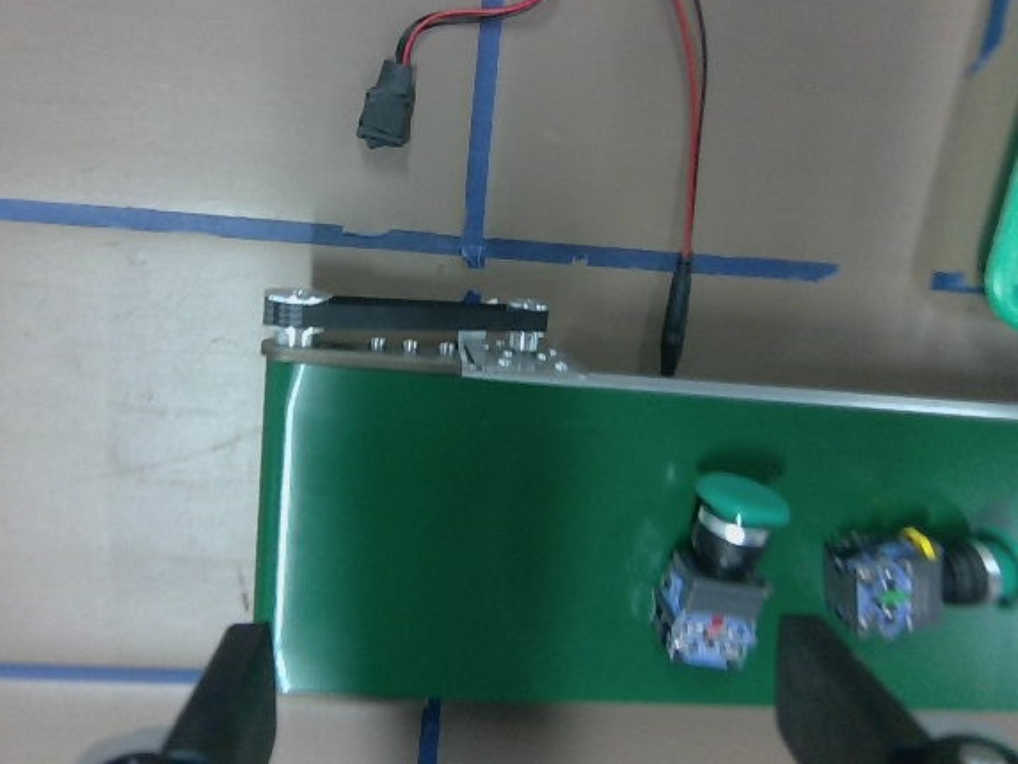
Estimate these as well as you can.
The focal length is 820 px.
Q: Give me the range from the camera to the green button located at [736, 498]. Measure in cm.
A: 34.3
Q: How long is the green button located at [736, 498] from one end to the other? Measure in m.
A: 0.041
